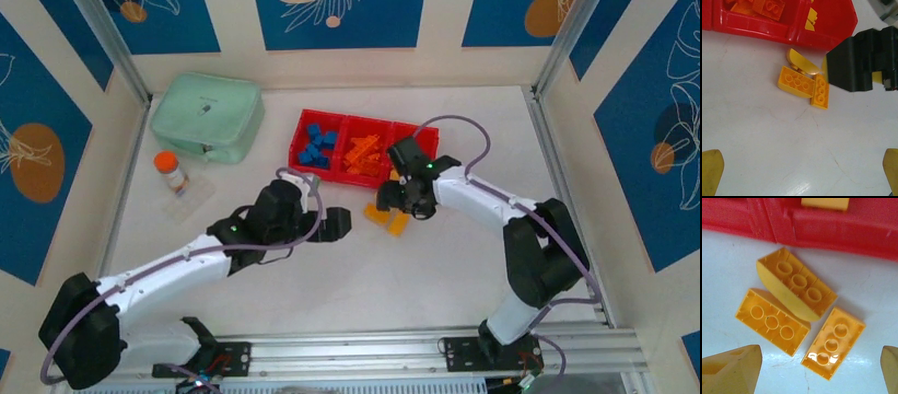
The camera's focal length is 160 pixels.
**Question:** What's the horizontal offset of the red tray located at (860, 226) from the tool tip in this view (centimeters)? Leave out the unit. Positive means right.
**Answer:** 2.3

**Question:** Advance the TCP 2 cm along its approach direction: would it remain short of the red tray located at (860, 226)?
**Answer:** Yes.

